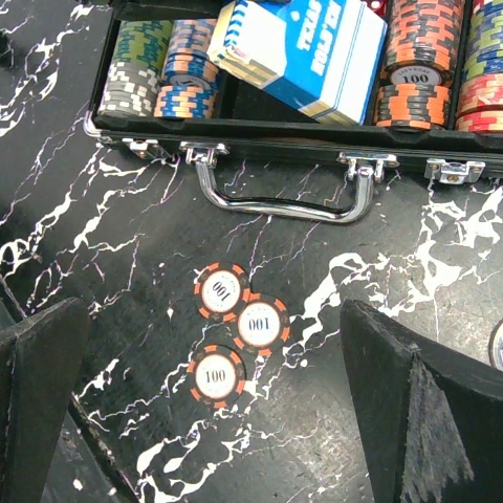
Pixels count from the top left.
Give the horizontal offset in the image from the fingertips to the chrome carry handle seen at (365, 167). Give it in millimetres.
83 to the right
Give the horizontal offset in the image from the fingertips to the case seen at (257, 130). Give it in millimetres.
24 to the right
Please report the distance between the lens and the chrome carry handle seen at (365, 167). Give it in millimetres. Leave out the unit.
256
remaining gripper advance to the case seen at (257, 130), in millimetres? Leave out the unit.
152
